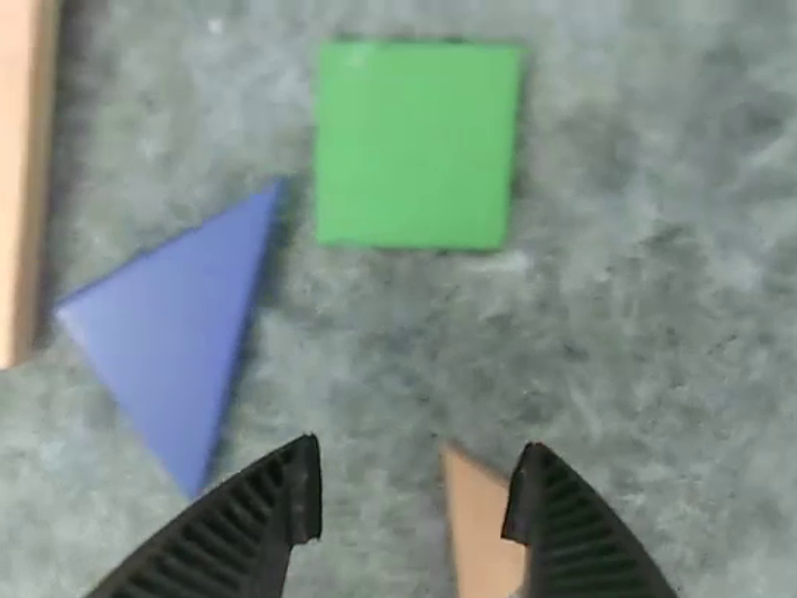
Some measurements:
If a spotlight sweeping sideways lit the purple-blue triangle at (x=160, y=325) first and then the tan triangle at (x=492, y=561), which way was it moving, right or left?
right
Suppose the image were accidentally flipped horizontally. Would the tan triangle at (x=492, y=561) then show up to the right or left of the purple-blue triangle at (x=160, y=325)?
left
